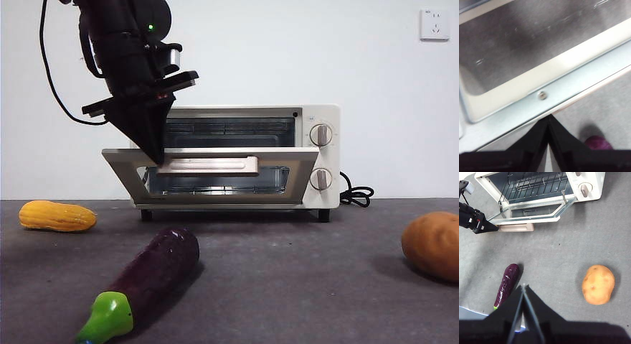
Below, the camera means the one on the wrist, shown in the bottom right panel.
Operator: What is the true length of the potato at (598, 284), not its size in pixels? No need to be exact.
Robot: 91 mm
